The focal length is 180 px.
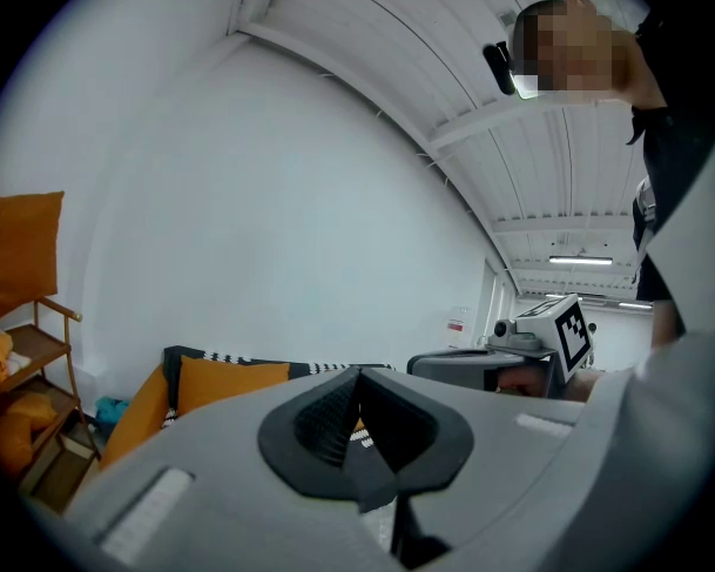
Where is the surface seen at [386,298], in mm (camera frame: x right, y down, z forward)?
(234, 104, 1398)

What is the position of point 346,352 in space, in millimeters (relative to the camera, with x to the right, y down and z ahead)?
(-76, 479, 1220)

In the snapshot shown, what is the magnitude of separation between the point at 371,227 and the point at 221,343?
1250mm

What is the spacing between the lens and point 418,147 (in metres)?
1.592

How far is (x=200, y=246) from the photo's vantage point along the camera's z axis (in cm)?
72.9

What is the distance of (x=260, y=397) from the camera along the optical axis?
6.8 centimetres

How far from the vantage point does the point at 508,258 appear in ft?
8.747

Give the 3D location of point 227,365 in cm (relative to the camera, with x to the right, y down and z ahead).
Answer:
(-67.5, 41.8, 75.8)

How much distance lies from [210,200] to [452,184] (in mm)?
2437

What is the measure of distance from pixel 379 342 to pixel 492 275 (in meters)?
2.644

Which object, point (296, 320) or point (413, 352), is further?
point (413, 352)

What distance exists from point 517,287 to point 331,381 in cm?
467.9

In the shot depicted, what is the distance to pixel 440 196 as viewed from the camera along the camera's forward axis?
177.9 cm

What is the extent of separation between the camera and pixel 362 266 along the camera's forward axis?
1.272 meters

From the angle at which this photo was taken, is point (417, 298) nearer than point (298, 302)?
No

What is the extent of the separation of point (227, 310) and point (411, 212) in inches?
63.93

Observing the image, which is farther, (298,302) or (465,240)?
(465,240)

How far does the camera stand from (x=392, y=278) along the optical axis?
1.427m

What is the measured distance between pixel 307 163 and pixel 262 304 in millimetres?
948

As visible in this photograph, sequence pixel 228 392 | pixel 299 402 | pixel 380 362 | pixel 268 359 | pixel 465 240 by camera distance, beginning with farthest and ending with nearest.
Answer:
pixel 465 240, pixel 380 362, pixel 268 359, pixel 228 392, pixel 299 402

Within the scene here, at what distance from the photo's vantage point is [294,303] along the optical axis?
102.3 cm

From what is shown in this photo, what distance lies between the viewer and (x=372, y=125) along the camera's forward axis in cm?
128.2

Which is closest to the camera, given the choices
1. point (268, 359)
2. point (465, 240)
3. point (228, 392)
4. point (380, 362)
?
point (228, 392)
